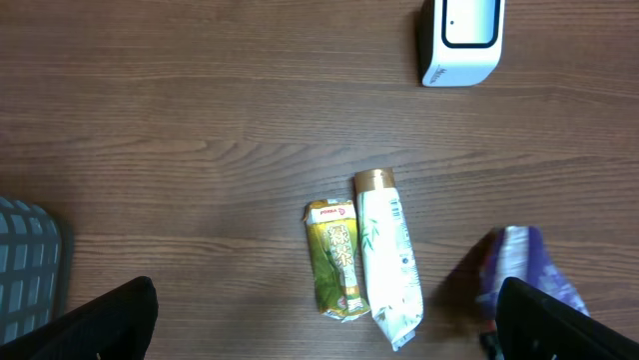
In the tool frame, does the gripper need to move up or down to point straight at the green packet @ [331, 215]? Down
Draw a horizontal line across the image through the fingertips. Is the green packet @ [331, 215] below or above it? Above
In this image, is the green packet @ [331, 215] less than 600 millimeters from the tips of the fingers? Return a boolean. True
